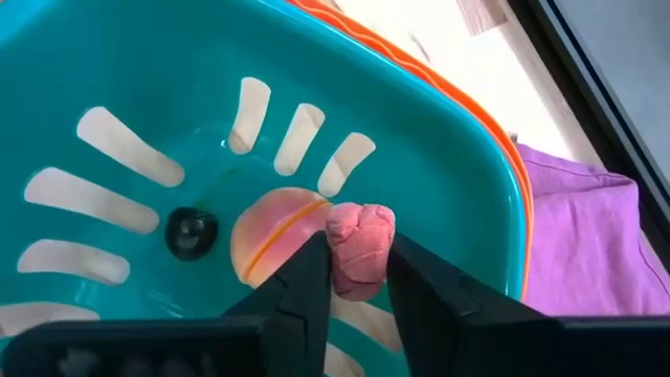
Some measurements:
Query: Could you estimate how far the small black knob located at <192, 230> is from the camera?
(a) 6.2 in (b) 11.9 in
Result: (a)
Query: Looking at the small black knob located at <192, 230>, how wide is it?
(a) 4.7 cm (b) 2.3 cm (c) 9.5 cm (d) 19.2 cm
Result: (b)
